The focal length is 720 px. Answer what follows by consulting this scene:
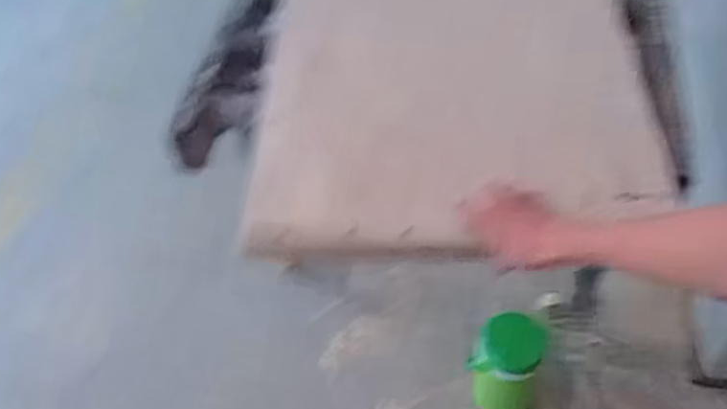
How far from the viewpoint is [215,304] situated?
5.290 feet

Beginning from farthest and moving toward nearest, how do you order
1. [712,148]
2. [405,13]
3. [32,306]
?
[32,306]
[405,13]
[712,148]

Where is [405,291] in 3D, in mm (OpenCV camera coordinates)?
(98, 203, 1666)

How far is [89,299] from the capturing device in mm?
1575

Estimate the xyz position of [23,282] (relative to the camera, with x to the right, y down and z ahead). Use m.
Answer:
(-0.740, 0.169, 1.563)

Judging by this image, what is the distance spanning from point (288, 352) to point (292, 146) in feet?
2.20

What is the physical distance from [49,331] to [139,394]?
0.778 ft

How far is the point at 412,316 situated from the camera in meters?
1.66

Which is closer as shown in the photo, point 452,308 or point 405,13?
point 405,13

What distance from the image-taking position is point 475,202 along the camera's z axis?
787 mm

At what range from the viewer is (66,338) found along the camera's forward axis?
1.56 m

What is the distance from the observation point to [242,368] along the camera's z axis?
62.55 inches

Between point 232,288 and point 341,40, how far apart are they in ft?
2.03

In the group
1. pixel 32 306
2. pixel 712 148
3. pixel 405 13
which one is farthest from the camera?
pixel 32 306

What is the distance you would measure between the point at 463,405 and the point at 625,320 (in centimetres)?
39.9

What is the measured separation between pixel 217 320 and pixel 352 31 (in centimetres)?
70.4

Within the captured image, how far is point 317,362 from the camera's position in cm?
162.7

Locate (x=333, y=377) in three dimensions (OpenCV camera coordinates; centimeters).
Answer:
(-6.7, 39.3, 162.3)

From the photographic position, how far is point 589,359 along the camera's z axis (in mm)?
1552

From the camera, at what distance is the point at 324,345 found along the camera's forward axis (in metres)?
1.64

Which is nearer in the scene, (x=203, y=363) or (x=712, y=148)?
(x=712, y=148)

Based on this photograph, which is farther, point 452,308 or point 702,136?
point 452,308

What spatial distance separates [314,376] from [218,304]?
27.1 centimetres
